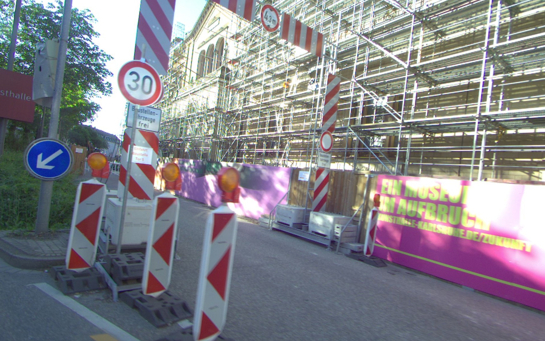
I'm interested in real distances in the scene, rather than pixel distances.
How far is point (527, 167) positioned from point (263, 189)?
8096 mm

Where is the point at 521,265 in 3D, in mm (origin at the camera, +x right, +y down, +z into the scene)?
(4304, 1573, 5100)

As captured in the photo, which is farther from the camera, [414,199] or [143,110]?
[414,199]

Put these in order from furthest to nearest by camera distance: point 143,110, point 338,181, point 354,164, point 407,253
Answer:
point 354,164
point 338,181
point 407,253
point 143,110

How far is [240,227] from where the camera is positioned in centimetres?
880

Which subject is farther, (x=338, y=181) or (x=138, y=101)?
(x=338, y=181)

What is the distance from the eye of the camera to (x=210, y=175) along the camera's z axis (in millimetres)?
13628

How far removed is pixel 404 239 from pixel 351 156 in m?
9.76

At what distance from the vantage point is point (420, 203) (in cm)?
660

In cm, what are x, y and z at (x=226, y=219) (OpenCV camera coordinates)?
(-157, 161, 994)

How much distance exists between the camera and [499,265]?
5.32m

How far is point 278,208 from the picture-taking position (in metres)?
9.17

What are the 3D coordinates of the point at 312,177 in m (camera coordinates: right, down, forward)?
(1.24, 0.23, 9.27)

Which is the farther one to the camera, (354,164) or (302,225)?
(354,164)

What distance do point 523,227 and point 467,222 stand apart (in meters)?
0.84

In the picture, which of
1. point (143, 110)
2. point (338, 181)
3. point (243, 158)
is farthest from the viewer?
point (243, 158)

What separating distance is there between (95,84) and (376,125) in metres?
16.4

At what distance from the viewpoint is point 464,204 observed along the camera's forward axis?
19.3 feet

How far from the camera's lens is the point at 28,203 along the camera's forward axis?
5.94 metres

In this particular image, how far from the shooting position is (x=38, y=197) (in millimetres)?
6082

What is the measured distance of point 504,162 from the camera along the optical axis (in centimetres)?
1072

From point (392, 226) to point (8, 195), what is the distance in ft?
27.2

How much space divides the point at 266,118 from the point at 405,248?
17.8m
